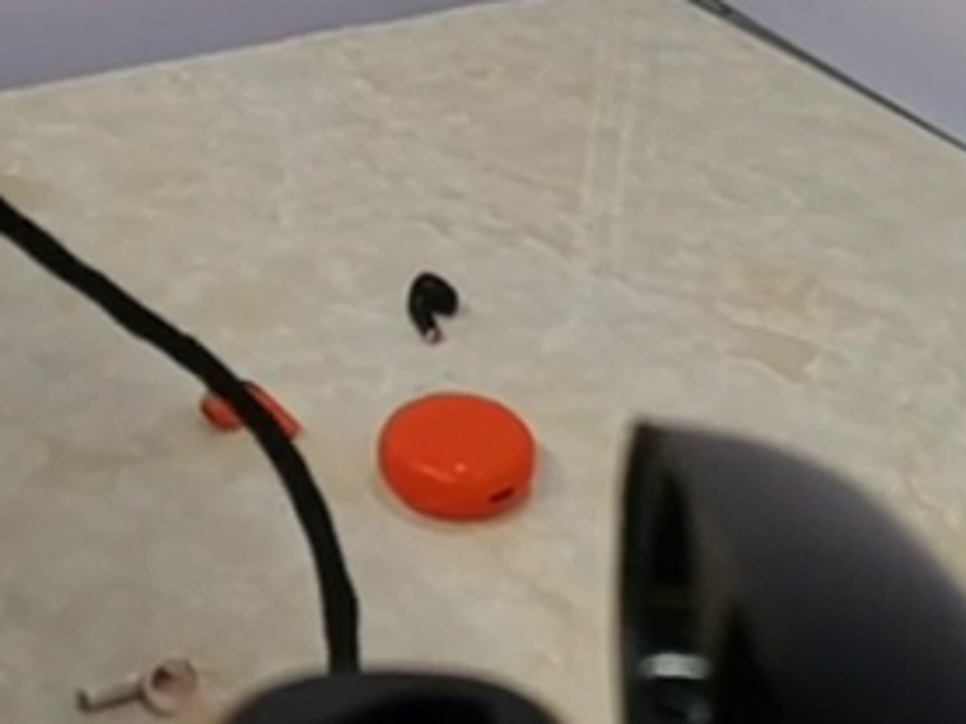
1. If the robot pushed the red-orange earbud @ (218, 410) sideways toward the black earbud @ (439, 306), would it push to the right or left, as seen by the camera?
right
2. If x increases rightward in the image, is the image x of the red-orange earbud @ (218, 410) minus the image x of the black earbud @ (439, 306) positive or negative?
negative
